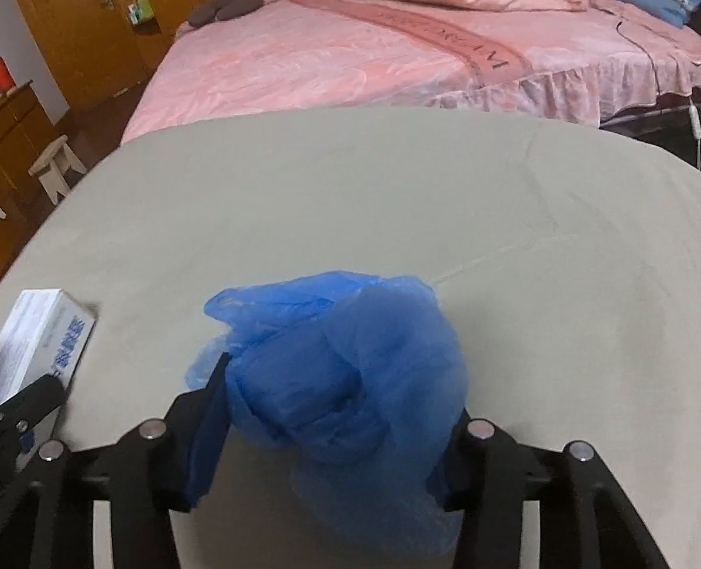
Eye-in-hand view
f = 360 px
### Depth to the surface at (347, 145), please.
22.5 centimetres.

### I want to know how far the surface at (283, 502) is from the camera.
11.0 centimetres.

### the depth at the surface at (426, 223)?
17.6 centimetres.

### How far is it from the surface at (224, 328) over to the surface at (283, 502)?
8.3 centimetres.

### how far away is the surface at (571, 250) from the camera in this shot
15.3 centimetres.

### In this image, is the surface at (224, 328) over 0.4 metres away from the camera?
No.

